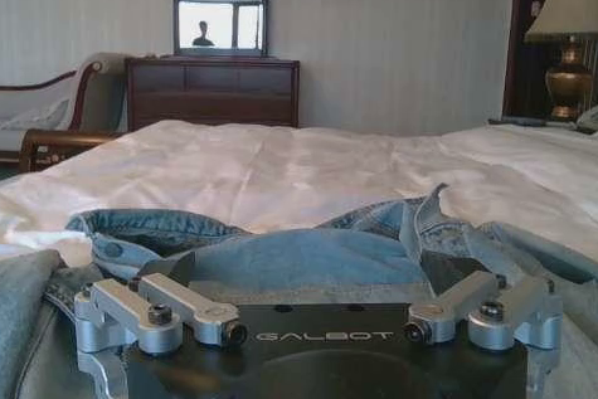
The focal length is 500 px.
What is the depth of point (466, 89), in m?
3.761
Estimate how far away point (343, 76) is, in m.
3.761
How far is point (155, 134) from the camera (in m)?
1.538
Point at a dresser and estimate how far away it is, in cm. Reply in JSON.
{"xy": [193, 89], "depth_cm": 331.2}
